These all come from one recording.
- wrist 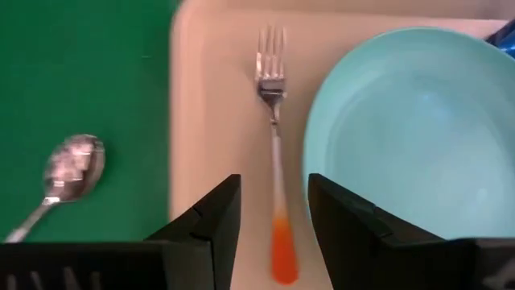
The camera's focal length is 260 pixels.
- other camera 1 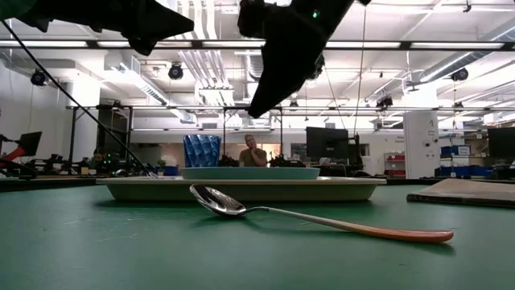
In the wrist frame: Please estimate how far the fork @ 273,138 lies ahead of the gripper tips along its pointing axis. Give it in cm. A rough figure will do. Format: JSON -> {"estimate_cm": 10}
